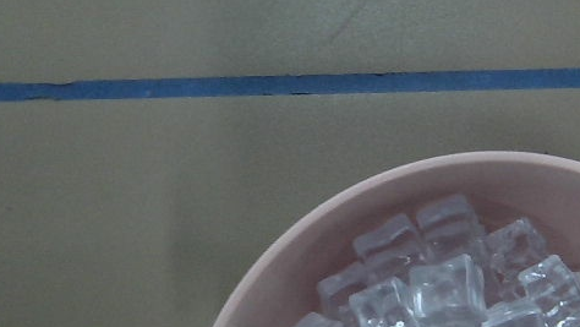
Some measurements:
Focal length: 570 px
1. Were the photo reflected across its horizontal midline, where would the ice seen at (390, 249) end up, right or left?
right
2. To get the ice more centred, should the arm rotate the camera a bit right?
yes
